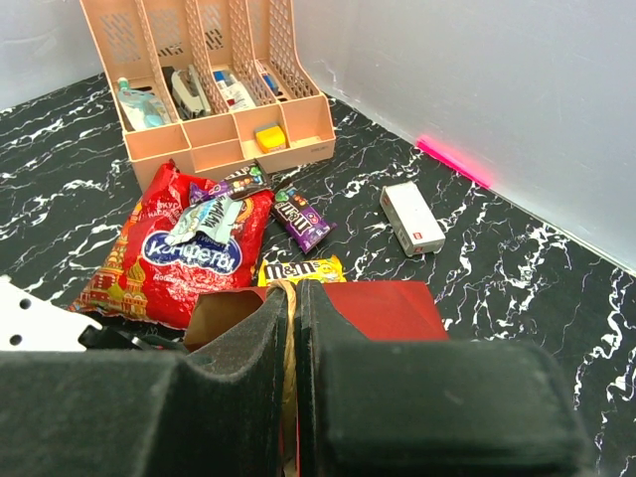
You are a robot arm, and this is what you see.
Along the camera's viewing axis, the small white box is 23 inches out.
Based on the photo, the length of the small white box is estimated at 5 inches.
